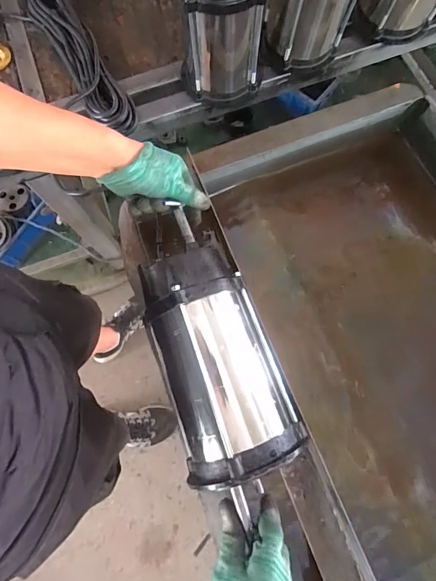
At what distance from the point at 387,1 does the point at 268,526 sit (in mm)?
785

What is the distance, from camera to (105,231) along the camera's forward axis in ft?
3.456

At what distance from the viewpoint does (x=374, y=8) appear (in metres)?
0.628

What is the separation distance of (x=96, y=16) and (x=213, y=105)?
0.348m

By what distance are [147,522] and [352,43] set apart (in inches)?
54.70

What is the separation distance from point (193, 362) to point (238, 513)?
0.164m

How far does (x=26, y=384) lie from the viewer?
1.216 feet

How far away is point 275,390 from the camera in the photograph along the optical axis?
0.467m

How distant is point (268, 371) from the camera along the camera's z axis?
1.544 feet

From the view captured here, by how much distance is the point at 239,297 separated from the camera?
18.90 inches

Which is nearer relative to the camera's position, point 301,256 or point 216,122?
point 301,256

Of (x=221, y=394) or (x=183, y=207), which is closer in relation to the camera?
(x=221, y=394)

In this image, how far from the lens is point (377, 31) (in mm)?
633

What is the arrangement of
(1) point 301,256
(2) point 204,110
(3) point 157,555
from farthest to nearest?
1. (3) point 157,555
2. (1) point 301,256
3. (2) point 204,110

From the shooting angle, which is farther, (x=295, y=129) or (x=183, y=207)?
(x=295, y=129)

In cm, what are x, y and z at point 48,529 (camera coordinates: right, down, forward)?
(-19.5, 26.4, 46.8)

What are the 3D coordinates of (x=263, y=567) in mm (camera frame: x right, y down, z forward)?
(39, 252, 409)

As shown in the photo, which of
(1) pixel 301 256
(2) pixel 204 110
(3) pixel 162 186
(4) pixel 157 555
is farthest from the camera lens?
(4) pixel 157 555

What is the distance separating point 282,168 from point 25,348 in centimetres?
55.3

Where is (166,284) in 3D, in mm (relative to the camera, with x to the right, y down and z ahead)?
(-63, -10, 451)

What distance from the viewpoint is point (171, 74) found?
2.077 ft

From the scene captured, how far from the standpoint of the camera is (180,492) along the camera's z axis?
1313 millimetres

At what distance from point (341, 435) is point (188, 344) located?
12.39 inches
